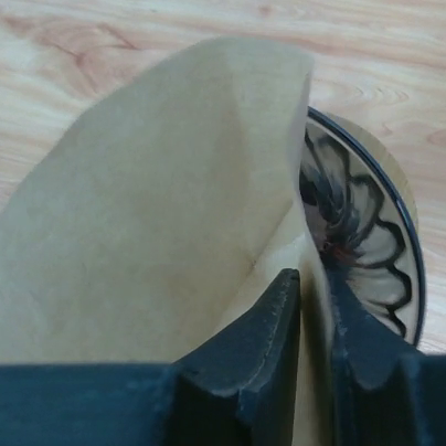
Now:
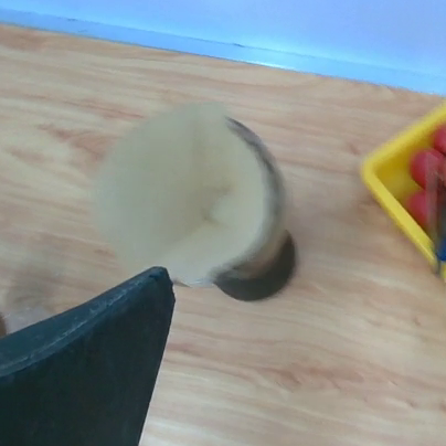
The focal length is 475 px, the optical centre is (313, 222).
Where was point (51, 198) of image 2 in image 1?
[21, 129]
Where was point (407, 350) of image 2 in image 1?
out of view
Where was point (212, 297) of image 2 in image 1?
hidden
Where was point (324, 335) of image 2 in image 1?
[436, 319]
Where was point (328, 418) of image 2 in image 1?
hidden
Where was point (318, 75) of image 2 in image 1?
out of view
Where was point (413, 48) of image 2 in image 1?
out of view
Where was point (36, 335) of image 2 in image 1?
on the gripper
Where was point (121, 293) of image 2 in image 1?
on the gripper
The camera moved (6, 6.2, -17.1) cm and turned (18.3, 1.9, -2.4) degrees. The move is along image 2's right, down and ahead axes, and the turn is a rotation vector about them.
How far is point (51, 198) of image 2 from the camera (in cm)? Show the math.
Match in image 1: (21, 129)
Lens distortion: small
Corrected for the turn = (21, 129) rotated by (-18.3, -1.9, 2.4) degrees = (4, 269)
Parallax in y = 269 - 198 = 71 px
Pixels from centre = 269 - 222 = 47 px
Depth = (focal length × move down - pixels from centre × move ahead) / parallax = (475 × 6.2 - 47 × (-17.1)) / 71 = (2945 - (-803.7)) / 71 = 3748.7 / 71 = 52.8 cm
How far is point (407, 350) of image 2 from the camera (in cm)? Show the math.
Match in image 1: out of view, so can't triangulate
Estimated depth ≈ 46.0 cm
